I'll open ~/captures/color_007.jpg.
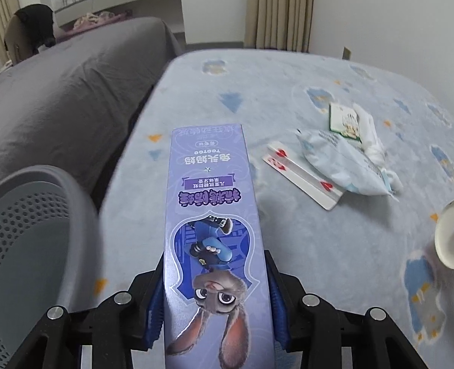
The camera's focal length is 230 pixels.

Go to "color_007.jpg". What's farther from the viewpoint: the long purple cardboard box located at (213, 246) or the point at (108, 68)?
point at (108, 68)

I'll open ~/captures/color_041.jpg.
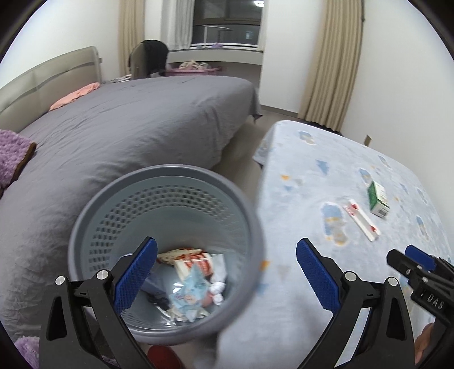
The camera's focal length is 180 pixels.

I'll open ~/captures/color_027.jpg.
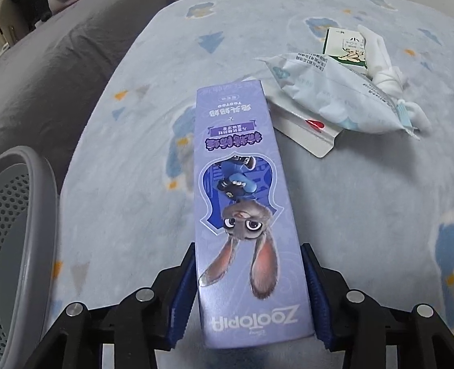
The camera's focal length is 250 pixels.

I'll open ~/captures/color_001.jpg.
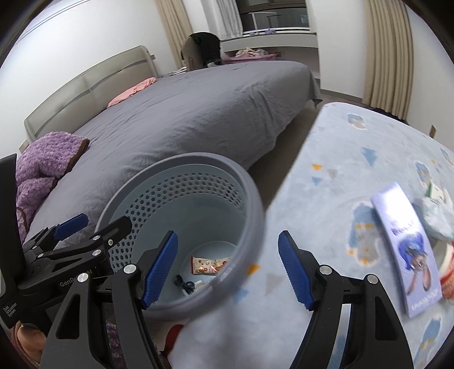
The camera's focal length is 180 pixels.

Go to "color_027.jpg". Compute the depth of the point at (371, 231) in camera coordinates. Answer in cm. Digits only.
12.0

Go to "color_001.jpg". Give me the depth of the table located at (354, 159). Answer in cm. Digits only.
23.0

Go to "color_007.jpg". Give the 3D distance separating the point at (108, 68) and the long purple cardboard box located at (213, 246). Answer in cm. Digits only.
69.8

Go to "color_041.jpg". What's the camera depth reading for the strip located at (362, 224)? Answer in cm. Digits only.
23.1

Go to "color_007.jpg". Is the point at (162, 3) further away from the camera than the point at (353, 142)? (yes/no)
Yes.

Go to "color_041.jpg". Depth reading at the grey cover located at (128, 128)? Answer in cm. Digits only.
38.3

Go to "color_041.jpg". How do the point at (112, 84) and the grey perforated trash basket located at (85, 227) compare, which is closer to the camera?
grey perforated trash basket located at (85, 227)

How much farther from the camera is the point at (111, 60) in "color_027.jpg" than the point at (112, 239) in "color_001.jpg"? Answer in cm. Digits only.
47.0

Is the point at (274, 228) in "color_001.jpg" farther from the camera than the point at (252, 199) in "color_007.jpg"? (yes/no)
Yes.

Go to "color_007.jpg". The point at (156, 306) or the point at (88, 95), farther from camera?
point at (88, 95)

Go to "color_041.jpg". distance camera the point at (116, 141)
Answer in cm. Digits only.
33.7

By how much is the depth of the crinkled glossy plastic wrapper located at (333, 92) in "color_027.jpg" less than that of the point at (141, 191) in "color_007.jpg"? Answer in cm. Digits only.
8.2

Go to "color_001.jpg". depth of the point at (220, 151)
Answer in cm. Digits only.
49.6

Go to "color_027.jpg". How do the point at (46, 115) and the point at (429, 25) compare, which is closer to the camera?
point at (429, 25)

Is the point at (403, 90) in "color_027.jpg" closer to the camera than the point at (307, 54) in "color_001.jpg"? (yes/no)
Yes.

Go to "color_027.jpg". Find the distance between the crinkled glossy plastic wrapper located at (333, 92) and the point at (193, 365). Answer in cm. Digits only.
17.0

